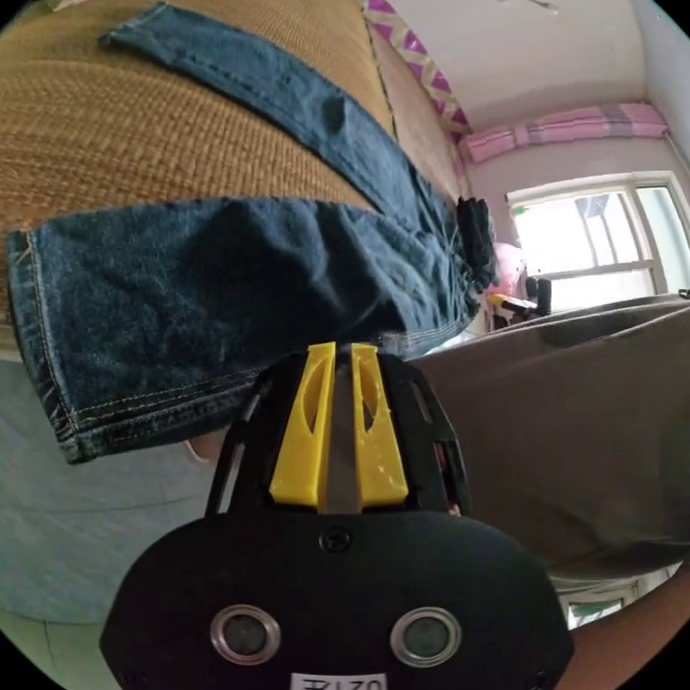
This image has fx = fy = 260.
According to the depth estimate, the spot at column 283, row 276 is 25 cm from the camera.
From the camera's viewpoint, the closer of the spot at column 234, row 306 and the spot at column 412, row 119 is the spot at column 234, row 306.
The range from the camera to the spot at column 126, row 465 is 73 cm.
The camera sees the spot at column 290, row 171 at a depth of 30 cm.
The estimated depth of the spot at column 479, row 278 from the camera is 115 cm.
